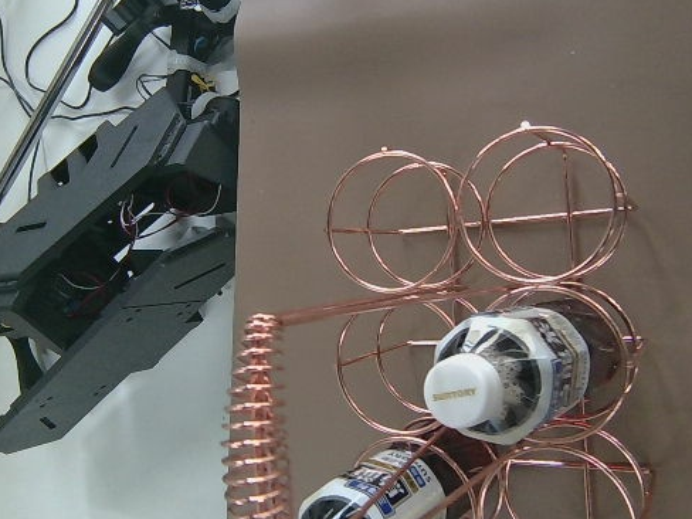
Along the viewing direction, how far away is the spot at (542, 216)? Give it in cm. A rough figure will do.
It's 47 centimetres away.
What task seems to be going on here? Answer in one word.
Racking
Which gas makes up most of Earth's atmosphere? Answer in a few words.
Nitrogen
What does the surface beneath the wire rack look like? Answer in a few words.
A plain brown surface
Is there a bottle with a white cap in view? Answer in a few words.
Yes, there is.
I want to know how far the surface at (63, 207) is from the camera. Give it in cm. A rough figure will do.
Estimated at 62 centimetres.
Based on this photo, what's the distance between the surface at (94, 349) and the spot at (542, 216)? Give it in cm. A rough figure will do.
The distance is about 44 centimetres.
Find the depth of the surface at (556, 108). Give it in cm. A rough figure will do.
I'd say 47 centimetres.
